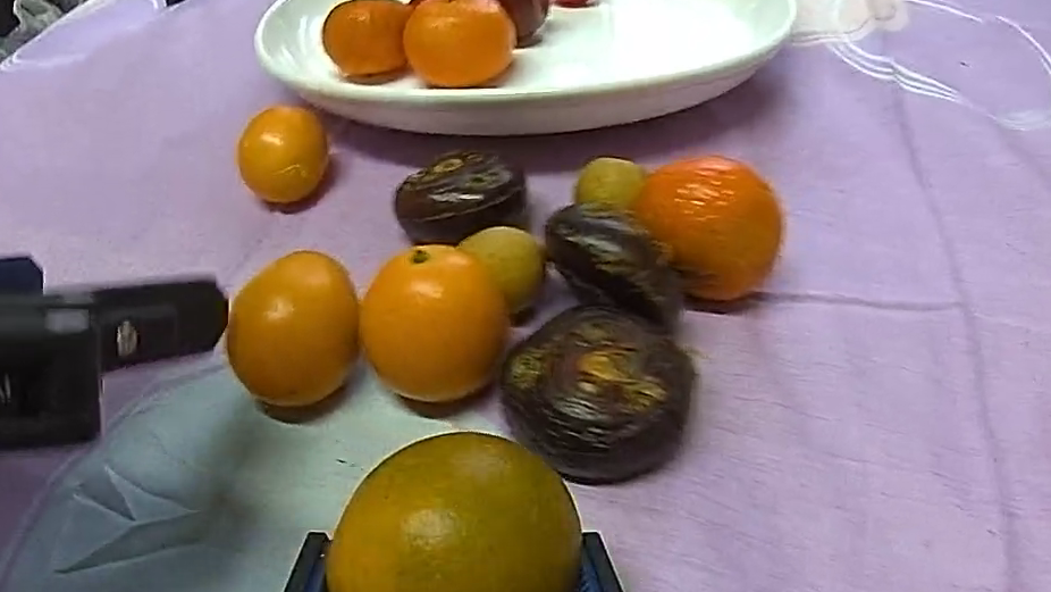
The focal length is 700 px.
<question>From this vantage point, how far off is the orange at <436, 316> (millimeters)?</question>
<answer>163 mm.</answer>
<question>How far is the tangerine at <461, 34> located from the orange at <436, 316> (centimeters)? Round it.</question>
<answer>Close to 15 cm.</answer>
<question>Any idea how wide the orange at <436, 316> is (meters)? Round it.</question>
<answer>About 0.04 m, judging by the image.</answer>
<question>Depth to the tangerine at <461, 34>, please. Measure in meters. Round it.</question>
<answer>0.26 m or so.</answer>
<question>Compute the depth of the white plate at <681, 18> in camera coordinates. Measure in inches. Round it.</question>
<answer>Approximately 12 in.</answer>
